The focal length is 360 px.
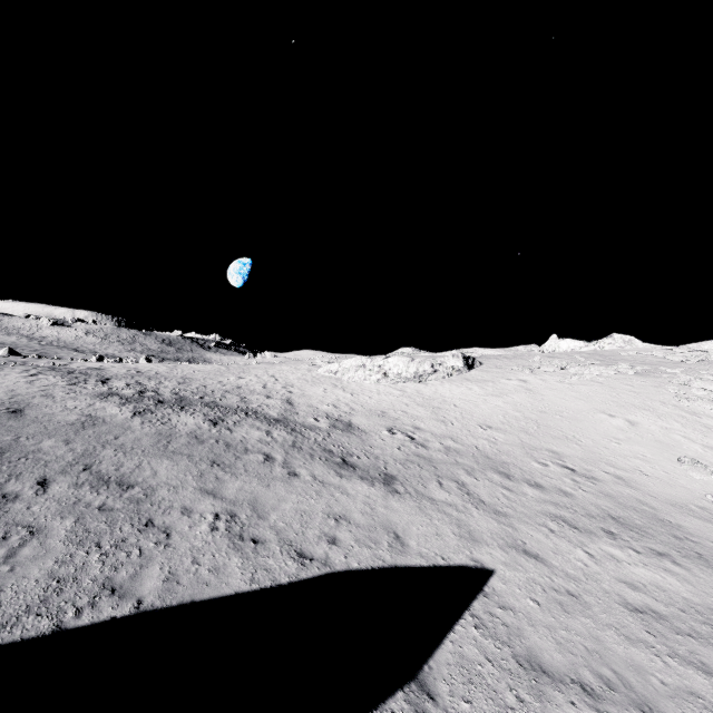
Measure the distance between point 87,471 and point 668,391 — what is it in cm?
3421

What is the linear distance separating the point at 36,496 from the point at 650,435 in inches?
1081

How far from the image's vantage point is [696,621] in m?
8.70

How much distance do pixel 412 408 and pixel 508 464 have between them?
29.4 ft

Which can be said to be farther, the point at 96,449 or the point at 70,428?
the point at 70,428

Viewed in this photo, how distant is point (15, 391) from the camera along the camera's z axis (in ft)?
61.2

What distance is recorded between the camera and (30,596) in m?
6.48

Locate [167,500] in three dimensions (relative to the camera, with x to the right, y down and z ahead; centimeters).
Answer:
(-545, 416, 1029)

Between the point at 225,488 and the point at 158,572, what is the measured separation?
393cm

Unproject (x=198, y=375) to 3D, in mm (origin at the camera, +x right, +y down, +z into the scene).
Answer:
(-15435, 1909, 34906)

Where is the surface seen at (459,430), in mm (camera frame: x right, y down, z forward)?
(6102, 4387, 21109)

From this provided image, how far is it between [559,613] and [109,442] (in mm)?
15166

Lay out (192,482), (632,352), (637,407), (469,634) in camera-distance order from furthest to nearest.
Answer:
1. (632,352)
2. (637,407)
3. (192,482)
4. (469,634)

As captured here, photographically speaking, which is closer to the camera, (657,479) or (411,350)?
(657,479)

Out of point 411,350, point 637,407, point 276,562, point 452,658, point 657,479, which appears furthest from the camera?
point 411,350

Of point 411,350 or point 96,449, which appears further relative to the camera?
point 411,350

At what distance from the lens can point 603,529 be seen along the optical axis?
12.4 metres

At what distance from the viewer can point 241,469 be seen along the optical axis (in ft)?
42.9

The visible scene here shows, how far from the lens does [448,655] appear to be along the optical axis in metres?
6.86

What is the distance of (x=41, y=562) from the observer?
728 cm

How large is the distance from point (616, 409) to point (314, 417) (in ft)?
65.5

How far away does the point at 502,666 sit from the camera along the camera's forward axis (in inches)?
267

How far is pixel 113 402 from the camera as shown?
19156 mm
